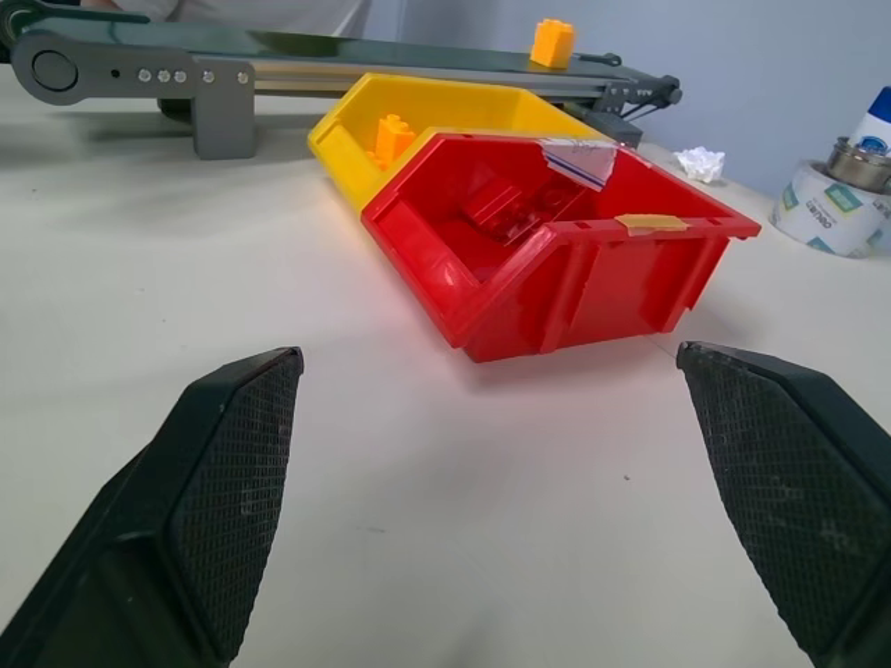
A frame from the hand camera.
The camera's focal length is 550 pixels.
- With the yellow-orange studded block @ 554,35 as the fixed target, is the red bin @ 506,237 moved down or up in the image?
- Up.
- To reach the yellow-orange studded block @ 554,35, which is stationary, would the red bin @ 506,237 move closer to the camera or farther from the camera?
- Farther.
- Is the red bin @ 506,237 less broad than 3 inches? Answer yes or no.
- No.
